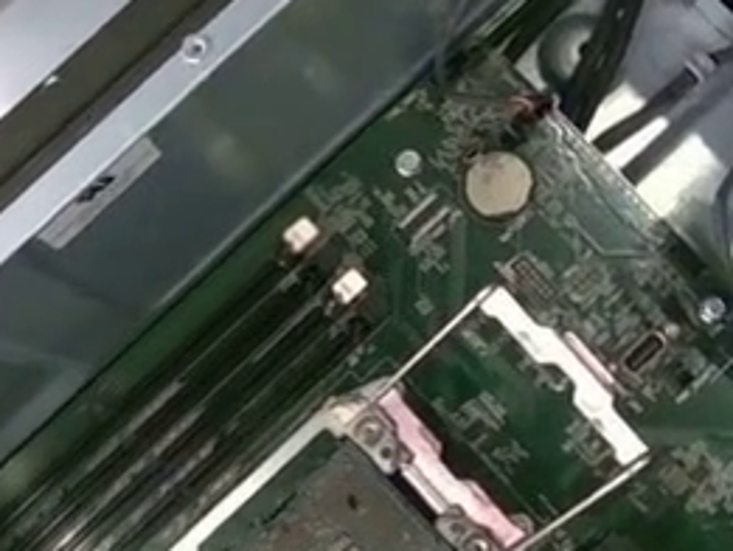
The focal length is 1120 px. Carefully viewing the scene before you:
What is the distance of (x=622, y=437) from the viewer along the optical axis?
296 millimetres

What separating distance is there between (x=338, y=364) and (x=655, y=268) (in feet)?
0.326

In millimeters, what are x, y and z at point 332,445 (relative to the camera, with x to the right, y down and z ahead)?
(-10, 50, 327)

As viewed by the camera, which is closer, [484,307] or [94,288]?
[94,288]

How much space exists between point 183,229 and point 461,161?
0.093 meters

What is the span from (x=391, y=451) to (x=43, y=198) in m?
0.161

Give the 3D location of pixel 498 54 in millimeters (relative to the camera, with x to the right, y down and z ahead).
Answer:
(40, -67, 347)

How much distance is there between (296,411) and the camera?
330 millimetres

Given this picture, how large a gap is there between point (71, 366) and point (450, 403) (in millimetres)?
111

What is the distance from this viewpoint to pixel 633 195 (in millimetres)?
340

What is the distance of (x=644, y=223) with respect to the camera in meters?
0.338

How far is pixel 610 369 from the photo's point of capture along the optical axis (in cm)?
33.1

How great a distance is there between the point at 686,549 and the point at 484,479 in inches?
2.48

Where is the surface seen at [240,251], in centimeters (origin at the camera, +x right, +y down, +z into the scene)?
(-3.8, -0.7, 33.8)

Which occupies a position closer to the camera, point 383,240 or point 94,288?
point 94,288

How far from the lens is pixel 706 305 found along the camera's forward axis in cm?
33.3

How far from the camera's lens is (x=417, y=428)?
1.047ft

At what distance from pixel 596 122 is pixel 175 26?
0.198 meters

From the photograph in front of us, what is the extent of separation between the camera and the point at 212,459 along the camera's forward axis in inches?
12.79

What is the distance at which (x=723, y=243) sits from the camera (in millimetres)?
350
